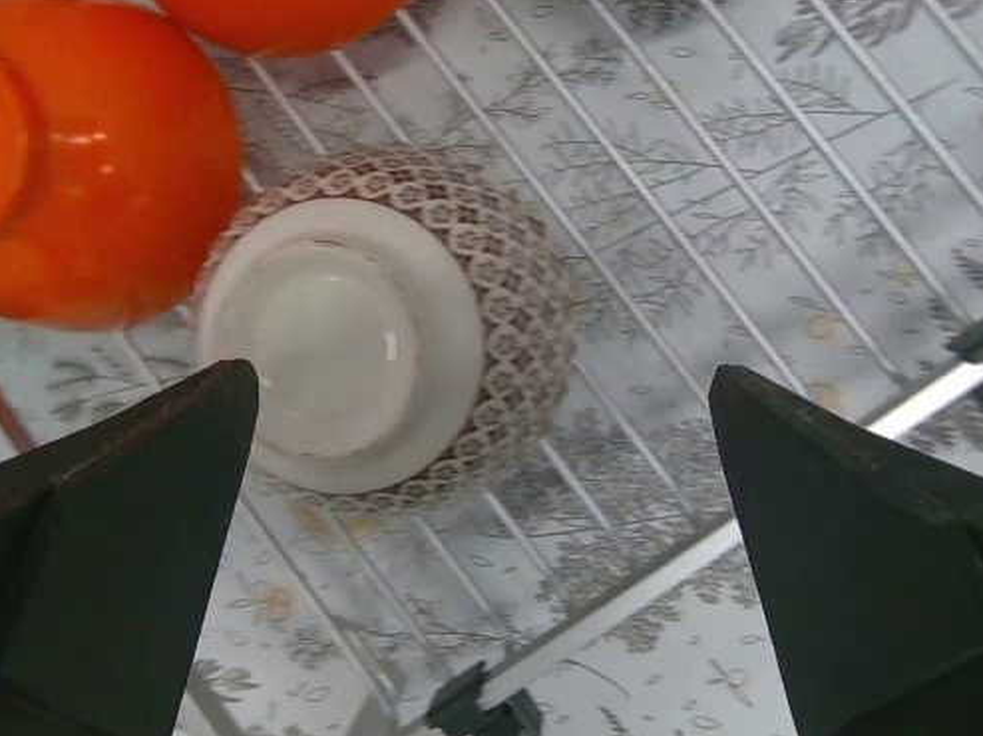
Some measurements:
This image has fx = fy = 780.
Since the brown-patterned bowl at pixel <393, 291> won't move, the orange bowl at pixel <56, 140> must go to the right in the image to meet it.
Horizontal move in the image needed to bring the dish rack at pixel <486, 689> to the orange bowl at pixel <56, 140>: left.
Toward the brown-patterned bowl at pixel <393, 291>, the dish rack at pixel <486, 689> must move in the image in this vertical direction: up.
